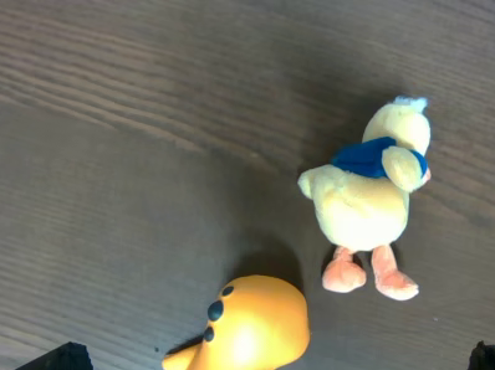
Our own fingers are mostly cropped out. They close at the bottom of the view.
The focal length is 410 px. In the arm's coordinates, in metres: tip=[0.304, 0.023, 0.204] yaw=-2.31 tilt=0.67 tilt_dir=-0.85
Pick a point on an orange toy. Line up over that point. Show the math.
Orange toy: pixel (255, 340)
Where the gripper would land: (253, 330)
Error right in the picture ≈ 0.001 m
Error up in the picture ≈ -0.006 m
Picture right, in the arm's axes = (cos(yaw), sin(yaw)) = (cos(-2.31), sin(-2.31)) = (-0.674, -0.739)
Picture up, in the arm's axes = (-sin(yaw), cos(yaw)) = (0.739, -0.674)
Move = error right × picture right + error up × picture up = 0.001 × (-0.674, -0.739) + (-0.006) × (0.739, -0.674) = (-0.005, 0.003) m
Target = tip + move = (0.304, 0.023) + (-0.005, 0.003) = (0.299, 0.026) m
Length of the move = √((-0.005)² + 0.003²) = 0.006 m
Lined up already (within 0.02 m)? 0.006 < 0.02, so yes
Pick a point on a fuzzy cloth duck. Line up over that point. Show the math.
Fuzzy cloth duck: pixel (357, 188)
Where the gripper would land: (253, 330)
Error right in the picture ≈ 0.065 m
Error up in the picture ≈ 0.090 m
Picture right, in the arm's axes = (cos(yaw), sin(yaw)) = (cos(-2.31), sin(-2.31)) = (-0.674, -0.739)
Picture up, in the arm's axes = (-sin(yaw), cos(yaw)) = (0.739, -0.674)
Move = error right × picture right + error up × picture up = 0.065 × (-0.674, -0.739) + 0.090 × (0.739, -0.674) = (0.023, -0.109) m
Target = tip + move = (0.304, 0.023) + (0.023, -0.109) = (0.327, -0.086) m
Length of the move = √(0.023² + (-0.109)²) = 0.111 m
Lined up already (within 0.02 m)? 0.111 ≥ 0.02, so no
